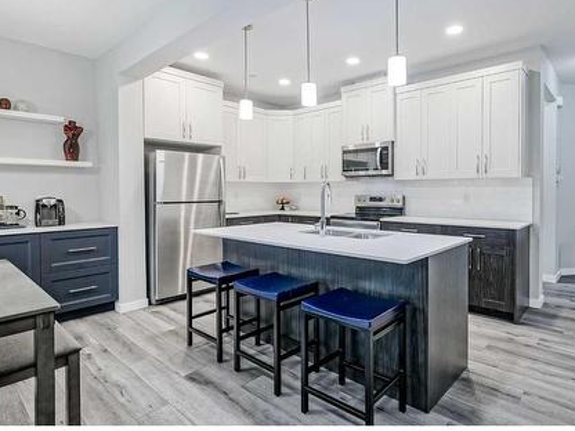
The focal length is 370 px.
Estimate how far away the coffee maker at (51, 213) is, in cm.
360.6
